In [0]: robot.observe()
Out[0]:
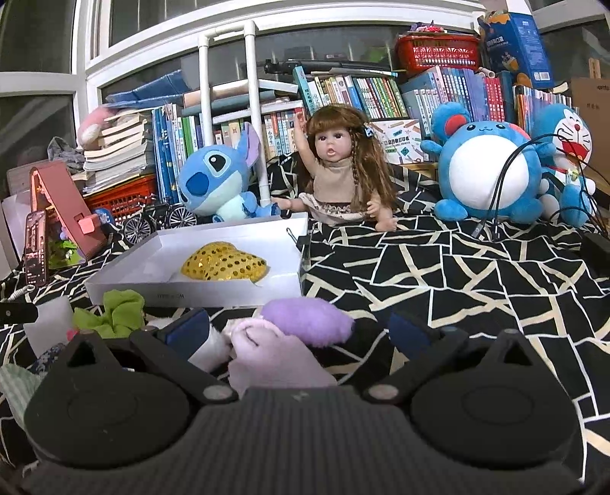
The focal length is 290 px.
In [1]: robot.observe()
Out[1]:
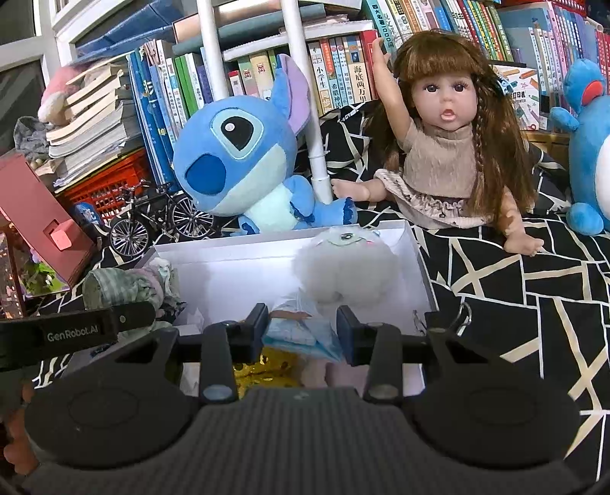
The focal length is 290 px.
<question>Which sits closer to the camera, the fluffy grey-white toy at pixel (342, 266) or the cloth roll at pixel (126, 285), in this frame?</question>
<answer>cloth roll</answer>
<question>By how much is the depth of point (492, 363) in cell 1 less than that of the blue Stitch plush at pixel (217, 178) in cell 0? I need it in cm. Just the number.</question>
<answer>41.1</answer>
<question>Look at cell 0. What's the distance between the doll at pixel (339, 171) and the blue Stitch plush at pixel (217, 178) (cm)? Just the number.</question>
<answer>21.7</answer>
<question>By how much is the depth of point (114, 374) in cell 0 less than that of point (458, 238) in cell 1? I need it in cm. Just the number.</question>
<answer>21.7</answer>
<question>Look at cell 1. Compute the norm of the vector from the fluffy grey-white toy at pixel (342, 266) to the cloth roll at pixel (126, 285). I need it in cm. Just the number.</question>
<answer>17.4</answer>
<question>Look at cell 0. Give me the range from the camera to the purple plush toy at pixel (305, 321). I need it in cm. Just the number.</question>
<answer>20.2</answer>
